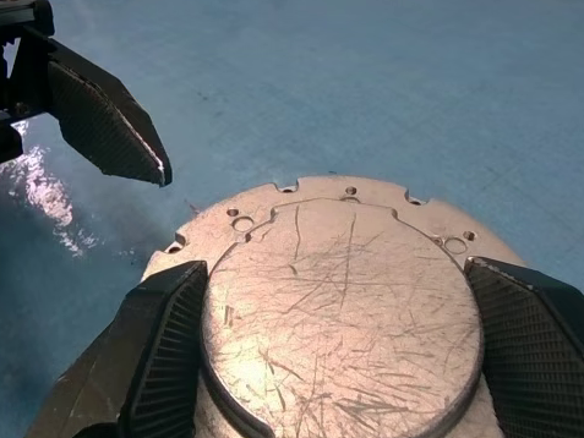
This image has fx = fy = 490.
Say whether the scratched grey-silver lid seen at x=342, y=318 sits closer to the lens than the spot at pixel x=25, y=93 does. yes
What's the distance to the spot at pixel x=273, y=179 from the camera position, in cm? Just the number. 20.2
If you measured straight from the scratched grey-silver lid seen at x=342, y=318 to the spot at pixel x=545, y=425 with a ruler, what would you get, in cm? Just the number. 3.8
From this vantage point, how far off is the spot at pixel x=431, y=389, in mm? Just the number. 84
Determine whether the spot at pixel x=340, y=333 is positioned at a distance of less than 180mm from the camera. yes
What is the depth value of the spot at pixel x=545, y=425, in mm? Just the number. 74
